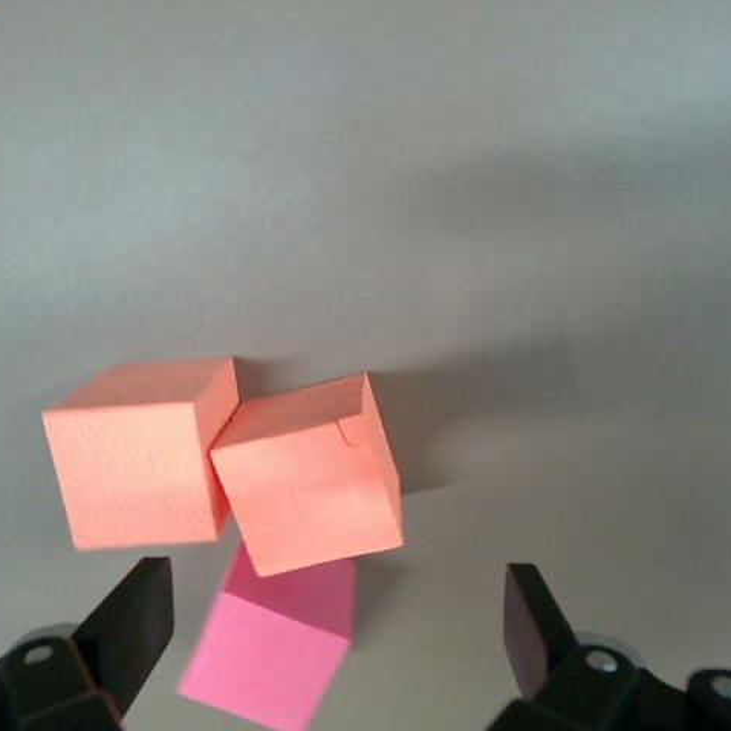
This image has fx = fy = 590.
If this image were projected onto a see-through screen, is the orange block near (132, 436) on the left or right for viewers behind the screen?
right
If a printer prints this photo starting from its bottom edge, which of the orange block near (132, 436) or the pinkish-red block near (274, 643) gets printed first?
the pinkish-red block
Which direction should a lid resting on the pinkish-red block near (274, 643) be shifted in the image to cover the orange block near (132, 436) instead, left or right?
left
